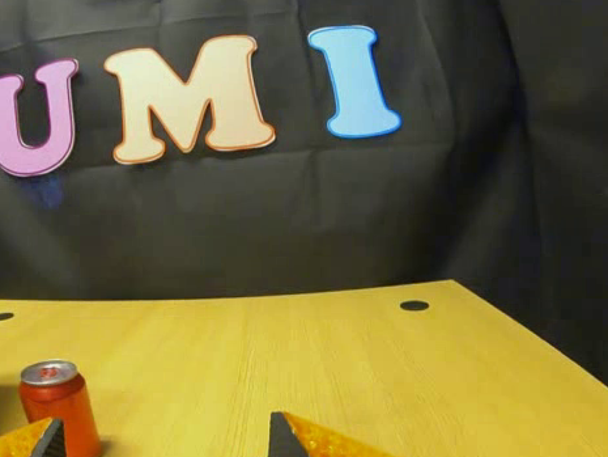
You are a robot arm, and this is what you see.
### Check whether the surface at (413,420) lies at a greater depth than the surface at (236,15). Yes or no?
no

### Check whether the surface at (50,237) lies at a greater depth than the surface at (360,316). Yes or no?
yes

### Let me check the distance from the surface at (236,15) to the surface at (81,16).
37.5 cm

### camera to the surface at (181,34) distance pls
85.3 cm

